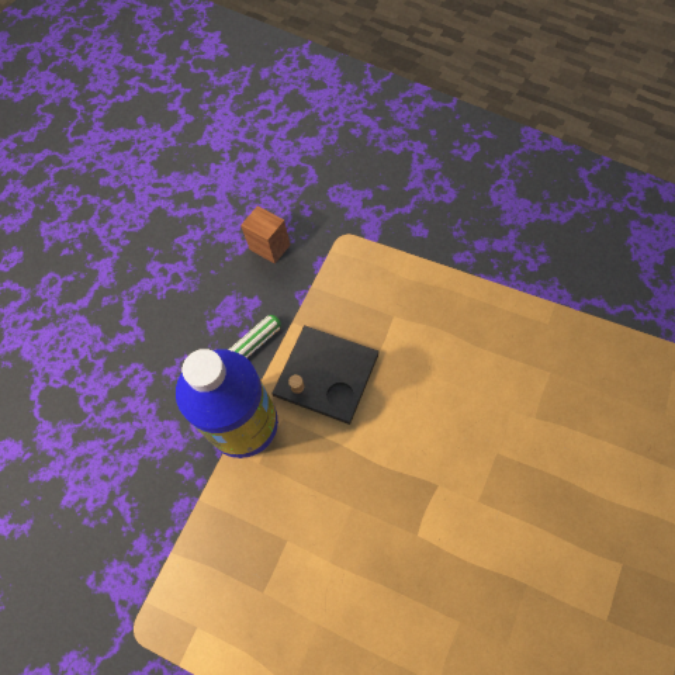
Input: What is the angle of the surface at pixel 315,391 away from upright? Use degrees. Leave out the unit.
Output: 90
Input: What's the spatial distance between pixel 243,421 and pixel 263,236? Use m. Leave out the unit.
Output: 0.217
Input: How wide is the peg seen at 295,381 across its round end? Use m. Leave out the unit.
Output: 0.013
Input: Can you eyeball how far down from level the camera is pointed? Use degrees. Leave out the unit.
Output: 65
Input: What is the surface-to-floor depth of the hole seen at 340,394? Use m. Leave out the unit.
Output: 0.007
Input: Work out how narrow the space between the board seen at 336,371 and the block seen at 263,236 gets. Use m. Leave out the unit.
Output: 0.088
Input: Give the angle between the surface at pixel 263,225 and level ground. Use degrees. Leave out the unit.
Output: 0
